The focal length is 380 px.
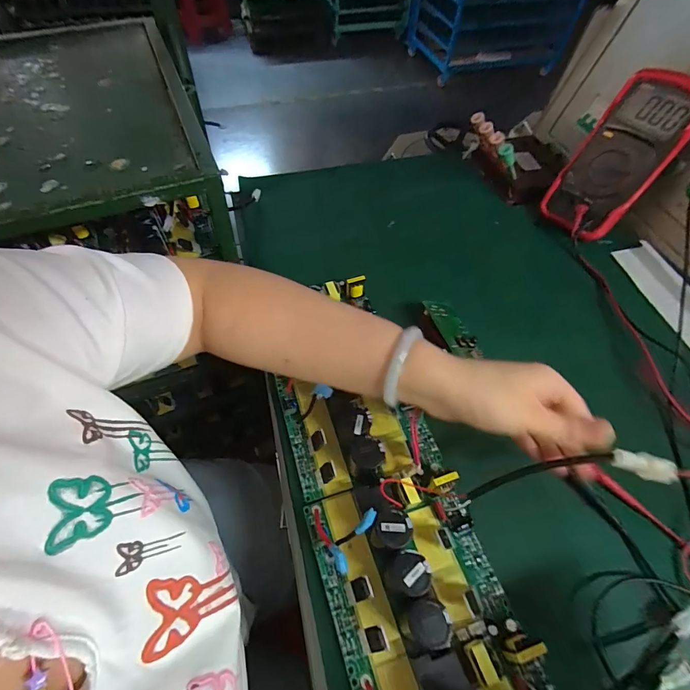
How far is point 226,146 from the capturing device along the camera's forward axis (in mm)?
2227

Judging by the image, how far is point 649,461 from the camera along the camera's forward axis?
299 millimetres

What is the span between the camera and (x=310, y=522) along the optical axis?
353 mm

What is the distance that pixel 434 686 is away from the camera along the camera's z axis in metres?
0.301

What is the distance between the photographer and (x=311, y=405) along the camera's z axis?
0.396m

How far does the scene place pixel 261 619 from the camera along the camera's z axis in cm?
49.8

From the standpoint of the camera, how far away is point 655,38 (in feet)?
1.819

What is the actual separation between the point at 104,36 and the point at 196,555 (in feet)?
2.770

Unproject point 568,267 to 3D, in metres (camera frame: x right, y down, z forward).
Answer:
(0.308, -0.111, 0.551)

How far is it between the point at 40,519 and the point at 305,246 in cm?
46.0

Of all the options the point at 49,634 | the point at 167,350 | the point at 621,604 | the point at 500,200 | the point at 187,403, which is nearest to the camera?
the point at 49,634

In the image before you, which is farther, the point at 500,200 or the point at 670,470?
the point at 500,200

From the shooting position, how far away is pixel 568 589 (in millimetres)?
340

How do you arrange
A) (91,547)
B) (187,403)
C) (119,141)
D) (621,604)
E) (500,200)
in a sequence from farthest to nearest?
(187,403) → (500,200) → (119,141) → (621,604) → (91,547)

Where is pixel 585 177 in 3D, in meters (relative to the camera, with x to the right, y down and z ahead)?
(0.333, -0.237, 0.549)

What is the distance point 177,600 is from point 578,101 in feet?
2.819

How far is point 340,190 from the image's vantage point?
608 mm

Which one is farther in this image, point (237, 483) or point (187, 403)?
point (187, 403)

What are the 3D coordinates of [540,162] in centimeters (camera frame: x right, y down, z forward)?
(31.8, -30.3, 64.0)

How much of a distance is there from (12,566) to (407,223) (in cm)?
56.8

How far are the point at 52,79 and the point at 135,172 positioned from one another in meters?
0.310

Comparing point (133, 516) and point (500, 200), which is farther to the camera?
point (500, 200)

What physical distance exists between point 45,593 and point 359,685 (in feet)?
0.773
